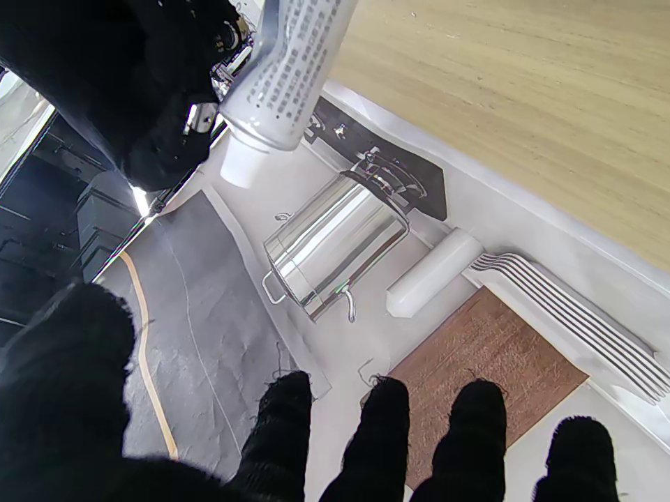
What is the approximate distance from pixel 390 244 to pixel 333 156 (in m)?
0.301

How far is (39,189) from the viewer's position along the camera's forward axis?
4379mm

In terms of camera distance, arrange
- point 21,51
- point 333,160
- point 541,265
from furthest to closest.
point 333,160 → point 541,265 → point 21,51

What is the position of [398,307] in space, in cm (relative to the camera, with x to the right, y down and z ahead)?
(9.8, 8.6, 57.7)

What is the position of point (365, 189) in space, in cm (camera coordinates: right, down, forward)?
(6.0, -11.7, 74.3)

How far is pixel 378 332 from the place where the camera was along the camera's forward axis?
585 millimetres

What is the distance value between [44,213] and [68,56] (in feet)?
17.147

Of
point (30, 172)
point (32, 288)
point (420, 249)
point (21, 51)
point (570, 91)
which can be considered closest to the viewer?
point (21, 51)

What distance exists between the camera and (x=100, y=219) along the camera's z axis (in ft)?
14.085

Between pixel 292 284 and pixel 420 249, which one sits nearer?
pixel 420 249

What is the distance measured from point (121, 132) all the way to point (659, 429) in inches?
21.41

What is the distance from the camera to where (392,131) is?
29.47 inches

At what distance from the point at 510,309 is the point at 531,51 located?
0.318 m

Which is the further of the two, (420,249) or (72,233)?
(72,233)

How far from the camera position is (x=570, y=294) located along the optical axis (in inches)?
18.38

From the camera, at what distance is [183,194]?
3.839 feet

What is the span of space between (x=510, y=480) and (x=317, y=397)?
0.929 feet

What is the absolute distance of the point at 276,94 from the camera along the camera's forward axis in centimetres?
13.9

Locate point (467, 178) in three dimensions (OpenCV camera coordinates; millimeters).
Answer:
(215, -116, 619)

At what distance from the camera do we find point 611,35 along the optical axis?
0.758 feet

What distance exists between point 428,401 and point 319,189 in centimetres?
49.3

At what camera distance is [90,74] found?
173mm

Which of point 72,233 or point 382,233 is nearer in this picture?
point 382,233
